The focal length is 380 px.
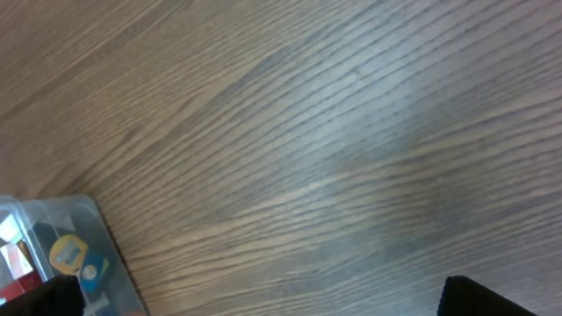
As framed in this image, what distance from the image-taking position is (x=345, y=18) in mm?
320

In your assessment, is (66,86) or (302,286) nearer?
(302,286)

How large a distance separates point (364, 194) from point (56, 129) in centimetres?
34.0

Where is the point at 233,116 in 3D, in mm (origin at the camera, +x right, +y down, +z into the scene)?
(-45, -39, 352)

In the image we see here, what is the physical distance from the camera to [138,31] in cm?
37.1

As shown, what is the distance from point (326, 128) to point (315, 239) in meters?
0.100

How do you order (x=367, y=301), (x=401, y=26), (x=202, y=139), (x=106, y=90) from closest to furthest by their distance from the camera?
(x=401, y=26) → (x=367, y=301) → (x=202, y=139) → (x=106, y=90)

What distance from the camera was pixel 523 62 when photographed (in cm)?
29.1

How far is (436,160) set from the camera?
0.311 meters

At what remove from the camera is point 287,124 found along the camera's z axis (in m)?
0.340

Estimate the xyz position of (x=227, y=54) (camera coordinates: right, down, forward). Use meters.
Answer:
(-0.051, -0.097, 0.350)

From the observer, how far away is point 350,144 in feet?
1.074

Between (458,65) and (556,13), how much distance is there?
0.234 feet

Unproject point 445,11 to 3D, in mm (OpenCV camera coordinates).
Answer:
(127, -114, 301)

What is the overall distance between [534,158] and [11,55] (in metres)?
0.535

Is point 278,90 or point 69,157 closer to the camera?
point 278,90

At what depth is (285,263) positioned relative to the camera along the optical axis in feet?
1.151

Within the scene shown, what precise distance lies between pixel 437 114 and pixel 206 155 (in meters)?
0.207

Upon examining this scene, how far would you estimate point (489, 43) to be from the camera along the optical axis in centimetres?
29.5

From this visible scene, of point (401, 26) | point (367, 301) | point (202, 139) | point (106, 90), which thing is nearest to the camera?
point (401, 26)

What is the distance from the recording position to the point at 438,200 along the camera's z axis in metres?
0.313

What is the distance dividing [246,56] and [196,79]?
5.5 cm

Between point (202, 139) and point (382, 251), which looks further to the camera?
point (202, 139)
